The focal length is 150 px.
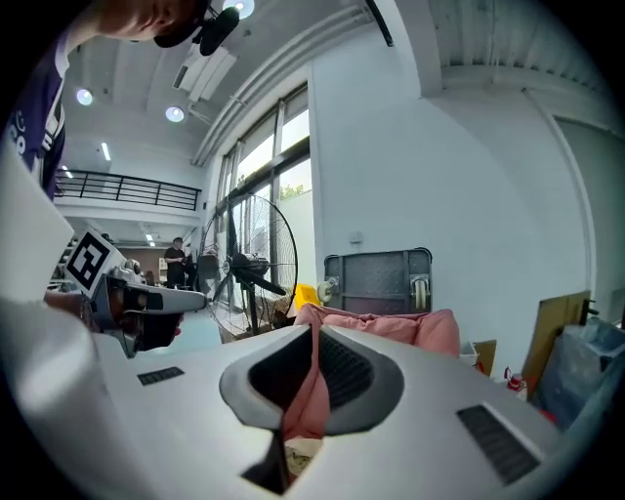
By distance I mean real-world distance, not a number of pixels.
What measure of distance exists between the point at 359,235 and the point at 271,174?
192.1cm

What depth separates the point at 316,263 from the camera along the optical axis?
1322 millimetres

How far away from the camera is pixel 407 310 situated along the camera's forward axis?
68.6 cm

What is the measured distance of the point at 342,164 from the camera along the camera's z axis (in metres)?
1.23

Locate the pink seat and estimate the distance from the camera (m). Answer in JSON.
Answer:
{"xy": [410, 327], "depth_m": 0.442}

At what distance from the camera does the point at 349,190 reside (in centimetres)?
118.1

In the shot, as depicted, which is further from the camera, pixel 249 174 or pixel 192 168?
pixel 192 168

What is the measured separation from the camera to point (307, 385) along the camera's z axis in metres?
0.47

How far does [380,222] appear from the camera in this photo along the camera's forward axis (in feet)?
3.37

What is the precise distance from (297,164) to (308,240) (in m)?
1.20

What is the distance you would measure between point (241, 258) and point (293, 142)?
7.595 feet

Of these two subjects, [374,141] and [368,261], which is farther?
[374,141]

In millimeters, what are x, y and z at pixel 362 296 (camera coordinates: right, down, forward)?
(299, 286, 868)

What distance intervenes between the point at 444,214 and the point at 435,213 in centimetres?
6.6

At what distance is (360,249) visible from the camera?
1.11m

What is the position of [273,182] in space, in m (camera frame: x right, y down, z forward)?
(-0.652, -1.099, 2.209)

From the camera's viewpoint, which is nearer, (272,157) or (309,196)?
(309,196)

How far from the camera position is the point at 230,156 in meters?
3.70
